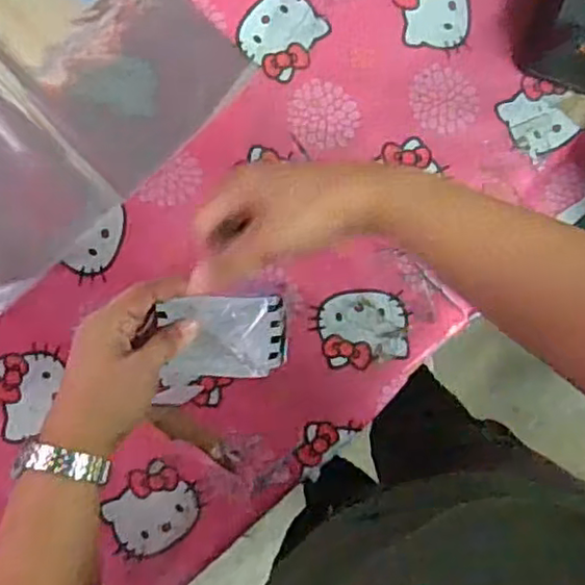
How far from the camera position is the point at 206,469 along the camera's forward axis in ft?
2.053

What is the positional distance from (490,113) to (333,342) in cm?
26.1

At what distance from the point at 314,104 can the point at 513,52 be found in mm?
196

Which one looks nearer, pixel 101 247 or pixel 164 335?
pixel 164 335

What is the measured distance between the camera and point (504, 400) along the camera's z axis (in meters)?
1.348

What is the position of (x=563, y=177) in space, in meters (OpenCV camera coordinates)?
(0.257, -0.109, 0.606)

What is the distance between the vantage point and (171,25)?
1.998 ft

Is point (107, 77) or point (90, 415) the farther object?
point (107, 77)

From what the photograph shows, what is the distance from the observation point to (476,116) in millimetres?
604

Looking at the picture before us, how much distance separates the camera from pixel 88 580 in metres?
0.416

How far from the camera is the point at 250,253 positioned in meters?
0.411

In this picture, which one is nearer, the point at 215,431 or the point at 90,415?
the point at 90,415

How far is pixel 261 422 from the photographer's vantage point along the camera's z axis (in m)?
0.623

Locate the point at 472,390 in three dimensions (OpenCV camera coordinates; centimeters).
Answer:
(37.1, 19.8, 136.7)

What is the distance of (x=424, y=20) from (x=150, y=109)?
27.1 centimetres

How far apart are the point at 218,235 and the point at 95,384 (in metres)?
0.122

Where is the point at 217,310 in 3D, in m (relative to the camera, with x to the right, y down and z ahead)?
(-0.053, 0.011, 0.481)

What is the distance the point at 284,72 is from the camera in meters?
0.606

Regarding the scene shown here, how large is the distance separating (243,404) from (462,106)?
0.344 metres

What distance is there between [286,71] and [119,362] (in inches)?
12.40

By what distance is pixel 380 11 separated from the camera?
60.1 centimetres
